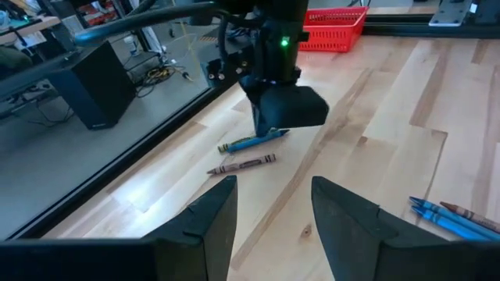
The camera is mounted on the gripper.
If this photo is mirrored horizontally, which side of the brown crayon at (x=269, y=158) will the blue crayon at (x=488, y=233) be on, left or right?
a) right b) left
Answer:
b)
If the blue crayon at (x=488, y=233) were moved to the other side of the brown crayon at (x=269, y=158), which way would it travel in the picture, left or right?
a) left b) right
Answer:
a)
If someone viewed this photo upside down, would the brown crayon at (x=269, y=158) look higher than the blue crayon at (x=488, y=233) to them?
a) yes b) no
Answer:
b)
